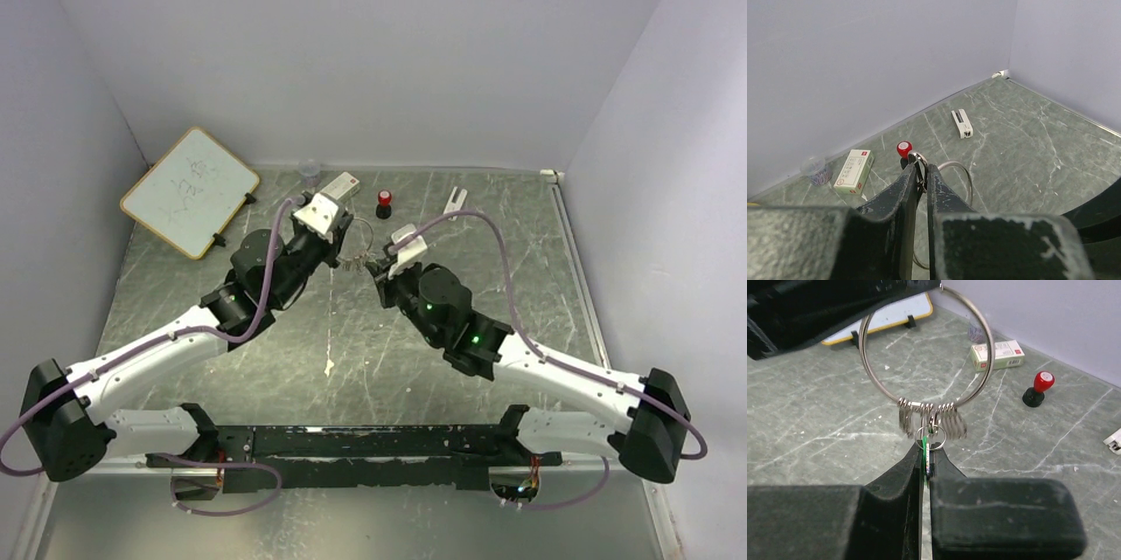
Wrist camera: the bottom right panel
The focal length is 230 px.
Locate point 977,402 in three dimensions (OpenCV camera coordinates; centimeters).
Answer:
(8.3, -3.3, 48.6)

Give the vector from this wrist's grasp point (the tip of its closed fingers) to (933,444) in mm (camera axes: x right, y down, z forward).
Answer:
(0, -2, -17)

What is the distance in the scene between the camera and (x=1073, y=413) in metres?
0.49

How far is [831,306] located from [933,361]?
470 mm

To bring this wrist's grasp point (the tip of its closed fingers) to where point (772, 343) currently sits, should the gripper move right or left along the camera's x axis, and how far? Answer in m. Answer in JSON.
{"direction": "left", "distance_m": 0.059}

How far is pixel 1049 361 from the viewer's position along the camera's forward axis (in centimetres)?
57.0

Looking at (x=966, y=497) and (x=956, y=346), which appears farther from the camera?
(x=956, y=346)

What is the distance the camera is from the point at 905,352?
557mm

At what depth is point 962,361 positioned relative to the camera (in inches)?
21.72

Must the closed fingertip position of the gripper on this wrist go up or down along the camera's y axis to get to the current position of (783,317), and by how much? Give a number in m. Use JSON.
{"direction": "up", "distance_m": 0.054}

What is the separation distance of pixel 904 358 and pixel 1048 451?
371mm

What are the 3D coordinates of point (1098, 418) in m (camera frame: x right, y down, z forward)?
(0.339, 0.000, 0.482)

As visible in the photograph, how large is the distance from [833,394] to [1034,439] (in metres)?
0.42

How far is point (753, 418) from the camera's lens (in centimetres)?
43.5

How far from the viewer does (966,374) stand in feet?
1.74

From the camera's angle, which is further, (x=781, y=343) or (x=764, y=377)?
(x=764, y=377)

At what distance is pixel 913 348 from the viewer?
0.57 metres

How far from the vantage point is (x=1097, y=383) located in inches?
21.20

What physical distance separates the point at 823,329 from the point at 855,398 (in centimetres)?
40.3

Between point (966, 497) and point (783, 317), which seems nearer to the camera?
point (966, 497)

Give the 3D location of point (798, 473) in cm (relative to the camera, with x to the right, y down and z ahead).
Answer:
(-23.5, 9.4, 38.3)

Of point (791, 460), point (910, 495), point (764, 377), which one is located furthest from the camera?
point (764, 377)

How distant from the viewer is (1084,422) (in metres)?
0.47

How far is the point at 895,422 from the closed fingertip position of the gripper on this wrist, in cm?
31.0

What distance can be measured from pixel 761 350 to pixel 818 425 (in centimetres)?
38.8

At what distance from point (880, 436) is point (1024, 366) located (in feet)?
1.24

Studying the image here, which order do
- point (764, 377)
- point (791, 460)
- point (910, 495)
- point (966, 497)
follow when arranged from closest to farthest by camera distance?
point (966, 497), point (910, 495), point (791, 460), point (764, 377)
